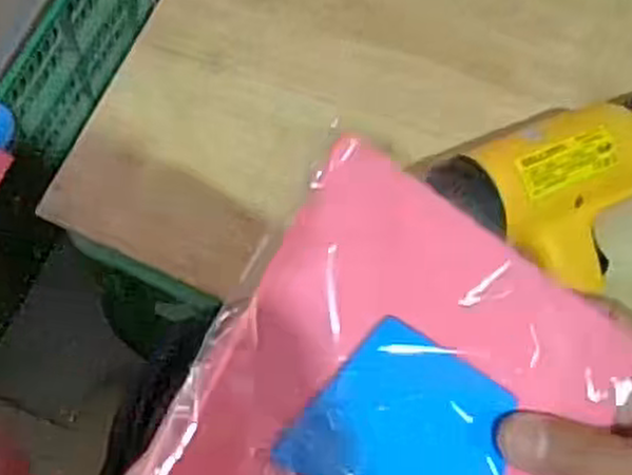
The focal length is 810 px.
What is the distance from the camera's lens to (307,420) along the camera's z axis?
0.783 ft

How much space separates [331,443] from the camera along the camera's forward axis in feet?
0.792

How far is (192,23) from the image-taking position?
653mm

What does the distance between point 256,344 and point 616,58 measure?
509mm

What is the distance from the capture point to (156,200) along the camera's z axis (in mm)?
625

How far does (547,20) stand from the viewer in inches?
25.98

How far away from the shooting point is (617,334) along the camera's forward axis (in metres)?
0.296

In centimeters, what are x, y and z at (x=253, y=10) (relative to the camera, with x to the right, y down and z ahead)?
(-5.1, -18.1, 66.1)

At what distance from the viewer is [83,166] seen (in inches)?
24.05

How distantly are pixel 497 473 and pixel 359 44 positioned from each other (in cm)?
46.0

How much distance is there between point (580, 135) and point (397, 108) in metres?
0.148

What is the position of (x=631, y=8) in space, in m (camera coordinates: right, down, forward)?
(0.241, -0.174, 0.661)

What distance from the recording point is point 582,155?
1.858 feet

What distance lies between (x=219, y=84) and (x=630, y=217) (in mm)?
328

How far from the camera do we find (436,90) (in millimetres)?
661

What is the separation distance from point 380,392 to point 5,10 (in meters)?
0.534

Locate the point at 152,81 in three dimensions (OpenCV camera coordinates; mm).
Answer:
(-129, -121, 637)

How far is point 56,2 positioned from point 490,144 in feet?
1.273
